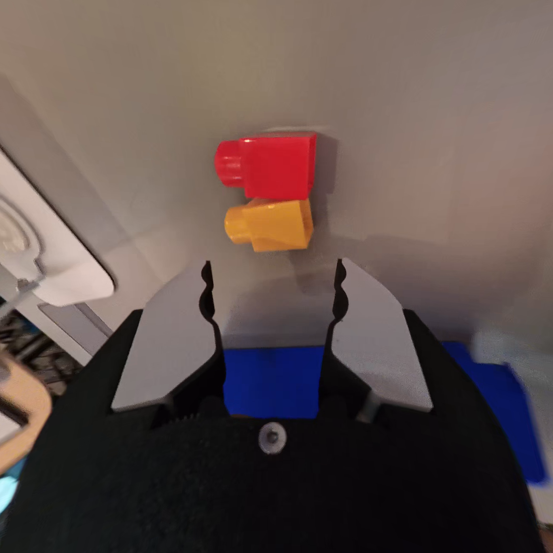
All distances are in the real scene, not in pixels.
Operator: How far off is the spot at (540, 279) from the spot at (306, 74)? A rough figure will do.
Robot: 20 centimetres
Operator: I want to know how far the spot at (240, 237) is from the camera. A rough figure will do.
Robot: 16 centimetres
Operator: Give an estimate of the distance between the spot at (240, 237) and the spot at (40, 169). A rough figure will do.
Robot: 20 centimetres
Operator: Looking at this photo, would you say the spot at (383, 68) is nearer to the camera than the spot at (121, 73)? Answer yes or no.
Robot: yes
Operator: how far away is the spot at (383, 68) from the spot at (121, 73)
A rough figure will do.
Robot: 16 centimetres
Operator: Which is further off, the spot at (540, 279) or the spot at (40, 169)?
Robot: the spot at (40, 169)
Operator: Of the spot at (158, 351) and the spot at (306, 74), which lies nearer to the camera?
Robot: the spot at (158, 351)
